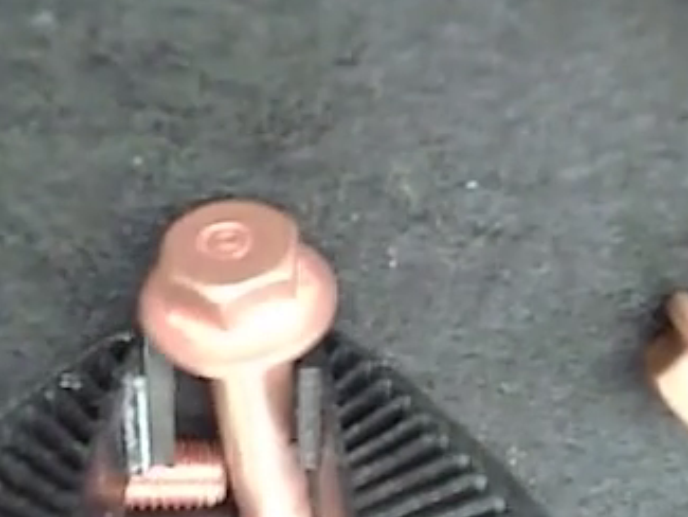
Between the spot at (504, 365) and the spot at (358, 446), the one lying at greater depth is the spot at (504, 365).
The spot at (564, 117) has a depth from the camera of 111 millimeters.
The distance from the camera to the spot at (216, 348) comes out to 107 millimeters.
The distance between the lens and the spot at (113, 200) is 117 millimeters.
